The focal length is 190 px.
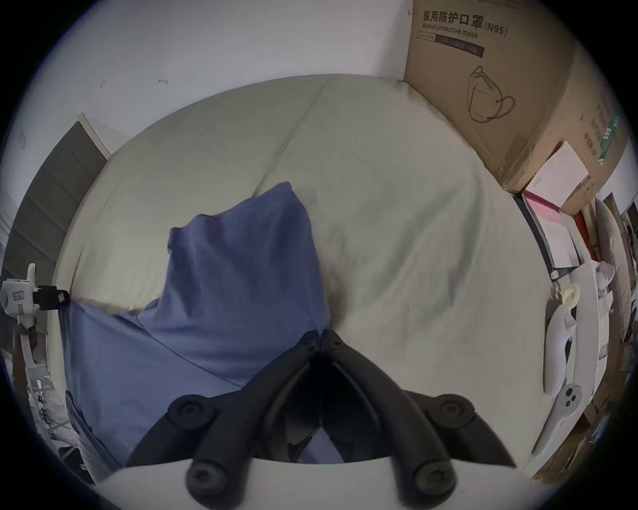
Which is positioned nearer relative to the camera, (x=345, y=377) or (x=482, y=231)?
(x=345, y=377)

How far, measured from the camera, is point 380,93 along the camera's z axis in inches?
13.66

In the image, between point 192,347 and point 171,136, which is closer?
point 192,347

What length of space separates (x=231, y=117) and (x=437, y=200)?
1.409 ft

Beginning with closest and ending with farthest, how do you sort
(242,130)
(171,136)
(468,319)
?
(468,319) < (242,130) < (171,136)

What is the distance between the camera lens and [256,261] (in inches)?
6.65

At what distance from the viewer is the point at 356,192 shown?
0.195m

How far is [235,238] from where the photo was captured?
17.7cm

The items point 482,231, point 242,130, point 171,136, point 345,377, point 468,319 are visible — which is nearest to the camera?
point 345,377

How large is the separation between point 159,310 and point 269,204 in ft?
0.548

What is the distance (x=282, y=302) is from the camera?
156mm

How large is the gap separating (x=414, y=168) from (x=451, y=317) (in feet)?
0.615

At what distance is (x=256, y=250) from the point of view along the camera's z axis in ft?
0.564

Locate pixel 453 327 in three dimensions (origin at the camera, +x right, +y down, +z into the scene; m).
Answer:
(0.119, 0.064, 0.133)

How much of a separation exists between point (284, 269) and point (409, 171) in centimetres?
19.5

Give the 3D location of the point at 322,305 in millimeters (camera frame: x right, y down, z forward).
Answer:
(3, 41, 149)

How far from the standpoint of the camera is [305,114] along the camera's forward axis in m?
0.286

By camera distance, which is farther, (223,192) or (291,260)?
(223,192)

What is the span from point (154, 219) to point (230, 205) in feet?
0.453

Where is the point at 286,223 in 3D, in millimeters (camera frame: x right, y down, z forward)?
(-31, -31, 180)

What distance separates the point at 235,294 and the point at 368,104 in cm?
42.1

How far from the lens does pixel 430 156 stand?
0.742 feet

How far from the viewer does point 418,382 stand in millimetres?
117
